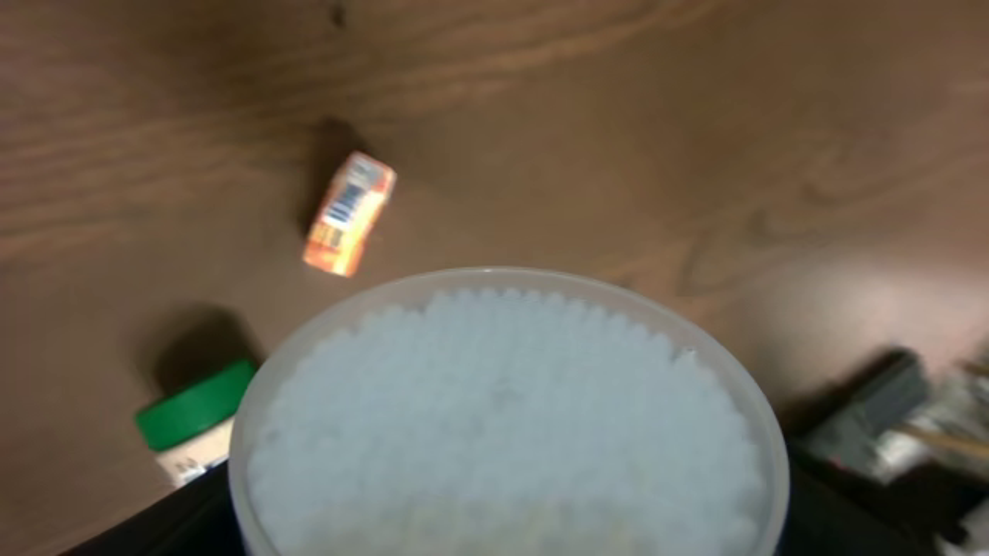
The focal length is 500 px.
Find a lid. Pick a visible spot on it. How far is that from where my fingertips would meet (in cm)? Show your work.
Where the fingertips would meet: at (493, 456), depth ≈ 9.5 cm
Lid: at (187, 414), depth ≈ 27.2 cm
Forward = object depth - fingertip depth = 27.2 - 9.5 = 17.7 cm
Right of the fingertips ≈ -16.9 cm
Down from the fingertips ≈ 4.1 cm
Distance = √(forward² + right² + down²) = √(17.7² + (-16.9)² + 4.1²) = 24.8 cm
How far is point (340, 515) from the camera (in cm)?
6.6
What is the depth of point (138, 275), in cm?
31.4
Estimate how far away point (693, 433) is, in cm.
7.8
